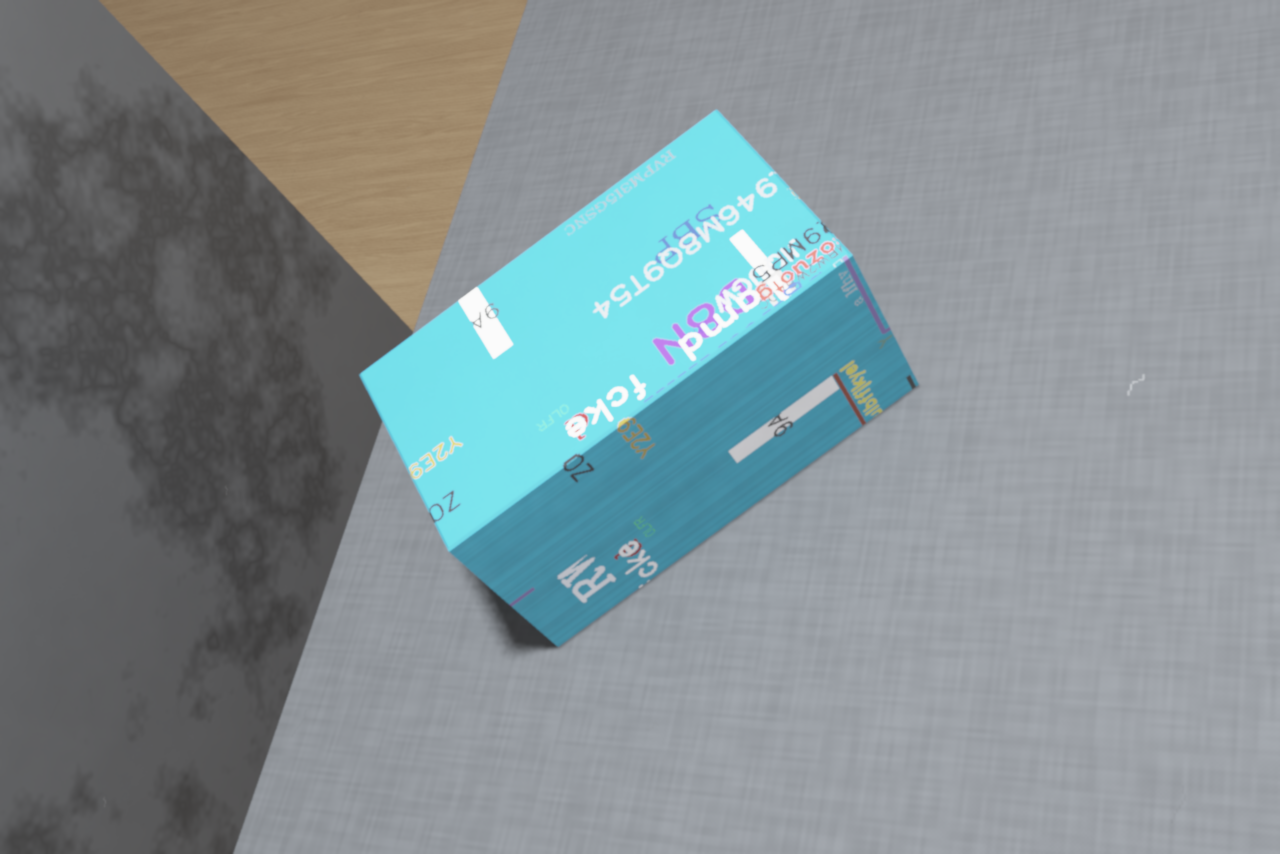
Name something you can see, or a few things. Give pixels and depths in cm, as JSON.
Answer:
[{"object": "box", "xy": [637, 380], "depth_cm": 40.8}]

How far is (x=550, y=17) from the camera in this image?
2.030 ft

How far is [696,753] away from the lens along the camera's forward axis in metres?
0.42

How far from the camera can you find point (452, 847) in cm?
43.6

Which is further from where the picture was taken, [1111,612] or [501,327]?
[501,327]

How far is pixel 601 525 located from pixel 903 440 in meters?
0.09

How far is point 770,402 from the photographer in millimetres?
425

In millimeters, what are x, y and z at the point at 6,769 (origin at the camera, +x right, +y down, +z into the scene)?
(-305, 165, 726)

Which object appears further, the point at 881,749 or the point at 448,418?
the point at 448,418

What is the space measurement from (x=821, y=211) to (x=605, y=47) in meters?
0.14

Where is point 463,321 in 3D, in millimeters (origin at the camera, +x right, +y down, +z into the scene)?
(-52, -31, 449)

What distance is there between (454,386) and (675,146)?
0.319ft

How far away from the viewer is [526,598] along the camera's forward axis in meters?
0.43

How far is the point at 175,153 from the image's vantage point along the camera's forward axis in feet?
2.73

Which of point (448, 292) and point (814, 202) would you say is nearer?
point (814, 202)

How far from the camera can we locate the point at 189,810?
2.727 feet

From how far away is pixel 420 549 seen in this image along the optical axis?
50.0 centimetres

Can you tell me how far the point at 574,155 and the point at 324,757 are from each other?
9.41 inches
